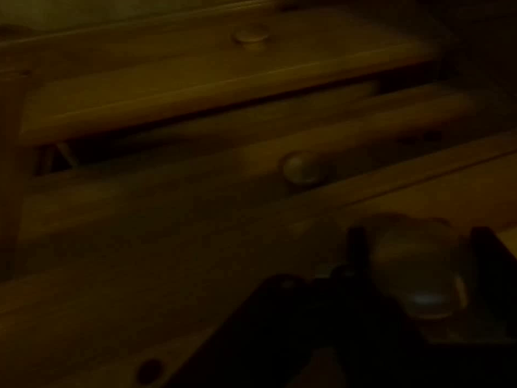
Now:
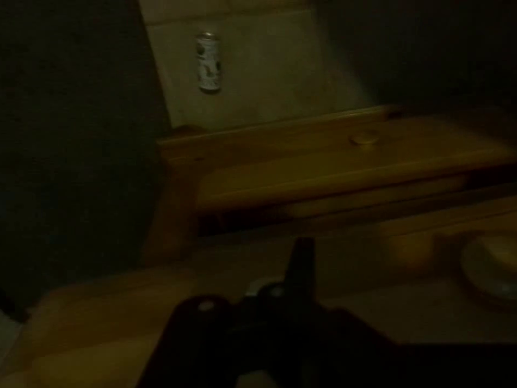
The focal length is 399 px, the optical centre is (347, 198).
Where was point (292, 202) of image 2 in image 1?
[162, 122]
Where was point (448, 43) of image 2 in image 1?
out of view
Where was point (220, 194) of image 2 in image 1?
[54, 117]
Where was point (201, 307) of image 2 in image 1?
on the gripper
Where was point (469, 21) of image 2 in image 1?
out of view
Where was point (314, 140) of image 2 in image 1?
[185, 40]
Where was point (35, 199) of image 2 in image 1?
out of view
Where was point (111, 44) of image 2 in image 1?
out of view
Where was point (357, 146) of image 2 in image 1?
[242, 45]
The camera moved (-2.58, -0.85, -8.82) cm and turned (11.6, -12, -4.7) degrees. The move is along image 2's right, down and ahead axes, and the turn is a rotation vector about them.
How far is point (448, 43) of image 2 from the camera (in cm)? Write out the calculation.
In image 1: out of view, so can't triangulate
Depth ≈ 81.2 cm
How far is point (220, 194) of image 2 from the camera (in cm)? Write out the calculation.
In image 1: (54, 117)
Lens distortion: small
With the camera's turn undone = (54, 117) rotated by (-11.6, 12, 4.7) degrees = (175, 186)
Shift in x = 175 - 220 = -45 px
Pixels from centre = 175 - 347 = -172 px
Depth = (focal length · move right - pixels from centre · move ahead) / shift = (399 · (-2.58) - (-172) · (-8.82)) / (-45) = (-1029.42 - 1517.04) / (-45) = -2546.46 / (-45) = 56.6 cm
